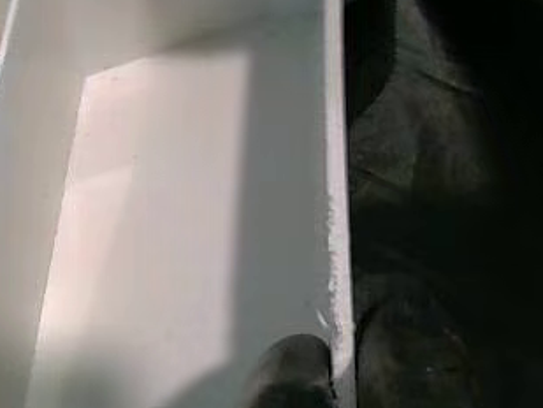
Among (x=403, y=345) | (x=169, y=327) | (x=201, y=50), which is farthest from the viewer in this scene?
(x=201, y=50)

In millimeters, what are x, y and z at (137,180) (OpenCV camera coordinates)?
(-33, -6, 176)

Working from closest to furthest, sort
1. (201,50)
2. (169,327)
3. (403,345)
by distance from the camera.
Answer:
(403,345) → (169,327) → (201,50)

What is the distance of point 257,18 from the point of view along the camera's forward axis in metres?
0.20

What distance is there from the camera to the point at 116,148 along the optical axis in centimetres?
18.5

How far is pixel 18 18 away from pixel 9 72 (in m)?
0.02

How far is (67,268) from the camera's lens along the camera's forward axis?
0.536ft

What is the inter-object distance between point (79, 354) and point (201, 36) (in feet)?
0.32

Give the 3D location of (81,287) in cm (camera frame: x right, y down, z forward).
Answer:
(-4.3, 1.9, 15.9)

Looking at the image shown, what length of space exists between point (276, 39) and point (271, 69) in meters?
0.01

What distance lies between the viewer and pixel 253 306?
14.3 cm

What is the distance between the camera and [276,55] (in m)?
0.19

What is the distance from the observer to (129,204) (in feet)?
0.56

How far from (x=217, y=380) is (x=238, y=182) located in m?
0.05

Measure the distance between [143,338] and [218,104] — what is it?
0.07 meters

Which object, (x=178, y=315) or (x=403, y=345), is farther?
(x=178, y=315)

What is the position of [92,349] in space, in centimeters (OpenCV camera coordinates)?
(-3.8, 3.0, 14.7)

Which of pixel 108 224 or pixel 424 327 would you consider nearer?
pixel 424 327

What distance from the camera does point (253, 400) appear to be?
76 millimetres

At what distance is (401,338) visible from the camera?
7.7 cm

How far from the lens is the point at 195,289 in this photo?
0.492 ft

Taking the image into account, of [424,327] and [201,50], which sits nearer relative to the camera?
[424,327]
